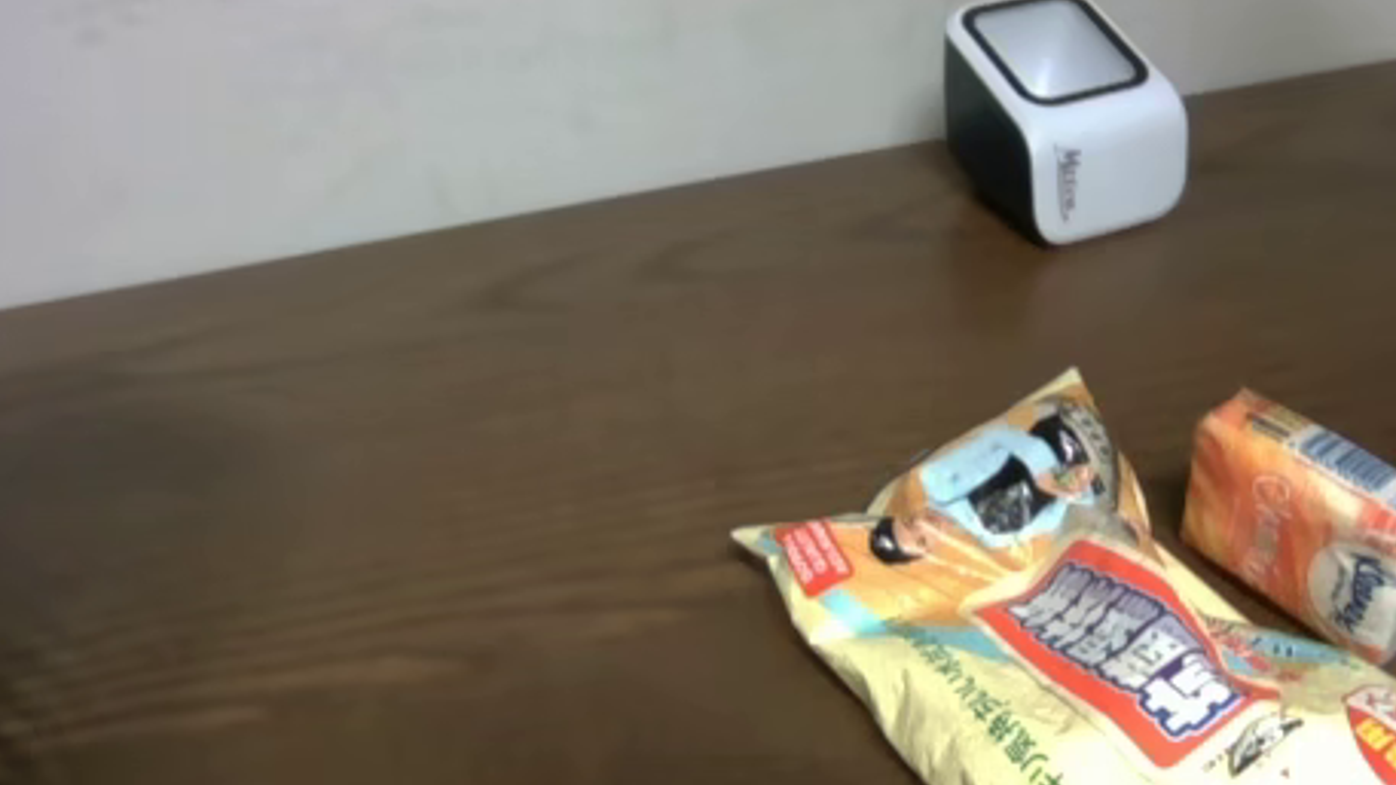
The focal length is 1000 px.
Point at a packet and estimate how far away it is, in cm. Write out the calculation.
Position in the image: (1311, 520)
Edge pixels: (1270, 598), (1358, 448)
Size in pixels = √((1358 − 1270)² + (598 − 448)²) = 174 px
Physical size ≈ 5.2 cm
Depth = focal length × physical size / size in pixels = 1000 × 5.2 / 174 = 29.9 cm
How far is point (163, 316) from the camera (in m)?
0.513
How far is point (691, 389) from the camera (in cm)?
42.3
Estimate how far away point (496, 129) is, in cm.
54.7
